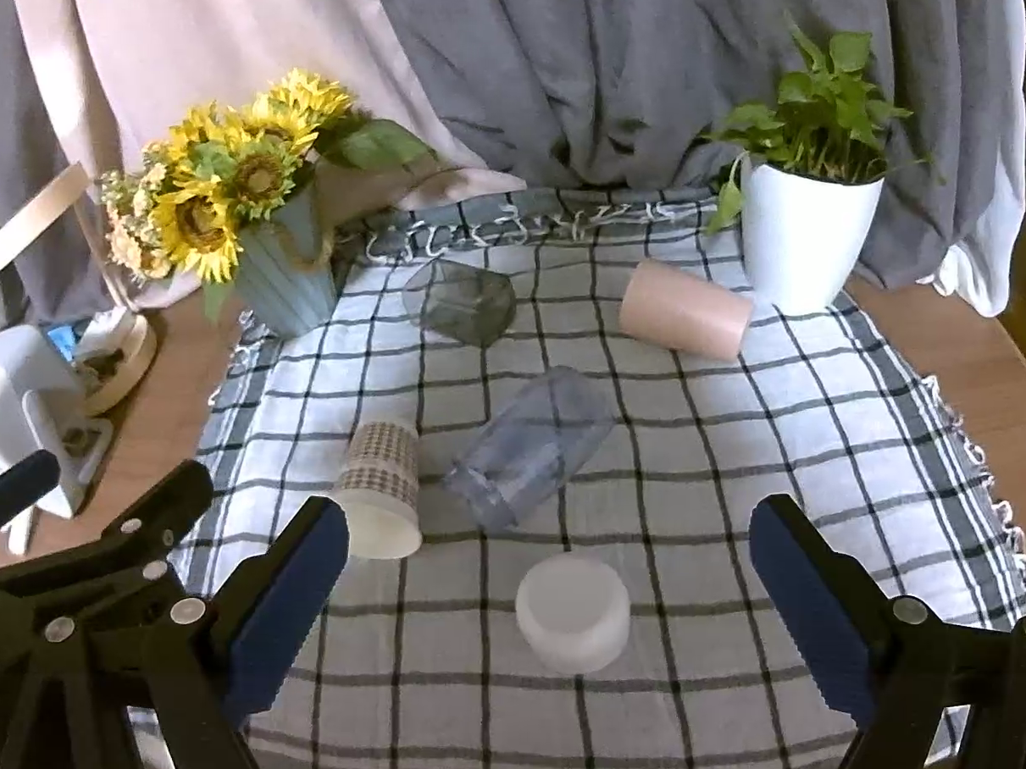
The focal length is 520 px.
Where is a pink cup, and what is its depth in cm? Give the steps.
Location: (684, 310)
Opposite edges: (623, 293), (744, 332)
Size in the image = √((744 − 623)² + (332 − 293)²) = 127 px
Physical size ≈ 10.7 cm
Depth = focal length × physical size ÷ size in the image = 520 × 10.7 ÷ 127 = 43.8 cm
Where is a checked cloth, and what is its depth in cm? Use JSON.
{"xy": [707, 451], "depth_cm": 38.6}
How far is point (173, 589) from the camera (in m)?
0.086
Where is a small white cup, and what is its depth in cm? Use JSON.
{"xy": [574, 611], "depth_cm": 25.5}
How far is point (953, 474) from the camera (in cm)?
32.4
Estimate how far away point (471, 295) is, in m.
0.522
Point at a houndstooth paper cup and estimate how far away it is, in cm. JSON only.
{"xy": [380, 491], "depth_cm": 32.2}
